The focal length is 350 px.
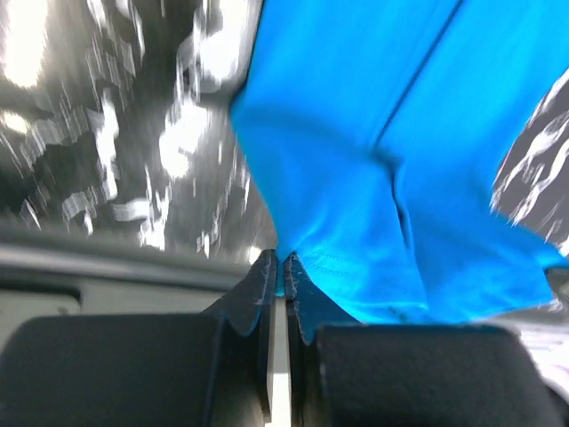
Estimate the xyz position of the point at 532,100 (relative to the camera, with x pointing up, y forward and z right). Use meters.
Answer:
(0.089, 0.261, 0.188)

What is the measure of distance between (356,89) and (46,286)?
24.8 centimetres

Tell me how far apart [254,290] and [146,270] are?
0.19 meters

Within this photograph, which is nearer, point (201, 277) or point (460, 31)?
point (460, 31)

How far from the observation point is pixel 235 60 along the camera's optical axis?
188mm

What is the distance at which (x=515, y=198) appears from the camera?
1.099 ft

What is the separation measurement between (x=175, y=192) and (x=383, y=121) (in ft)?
0.48

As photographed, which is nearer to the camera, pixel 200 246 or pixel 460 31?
pixel 460 31

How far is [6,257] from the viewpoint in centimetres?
21.9

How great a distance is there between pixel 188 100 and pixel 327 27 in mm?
87

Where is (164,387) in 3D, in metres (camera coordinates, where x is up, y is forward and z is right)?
(-0.018, 0.037, -0.013)

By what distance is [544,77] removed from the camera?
0.825ft

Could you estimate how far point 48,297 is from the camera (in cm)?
24.4

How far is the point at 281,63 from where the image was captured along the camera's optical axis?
0.19 m

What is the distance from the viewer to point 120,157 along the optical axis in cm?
20.1

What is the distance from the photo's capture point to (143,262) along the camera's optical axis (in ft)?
0.83

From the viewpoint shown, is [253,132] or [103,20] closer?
[103,20]

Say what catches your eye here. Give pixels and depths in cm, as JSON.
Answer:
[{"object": "cloth", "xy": [382, 160], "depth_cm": 24.9}]
